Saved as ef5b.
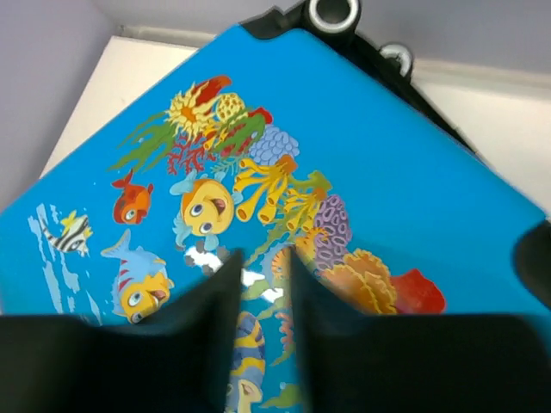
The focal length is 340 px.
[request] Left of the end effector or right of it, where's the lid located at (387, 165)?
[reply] right
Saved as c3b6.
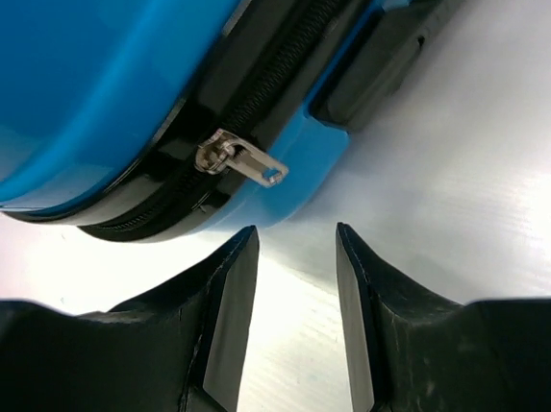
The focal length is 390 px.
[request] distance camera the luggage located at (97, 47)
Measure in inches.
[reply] 3.8
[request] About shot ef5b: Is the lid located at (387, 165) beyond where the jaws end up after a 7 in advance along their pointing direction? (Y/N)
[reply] N
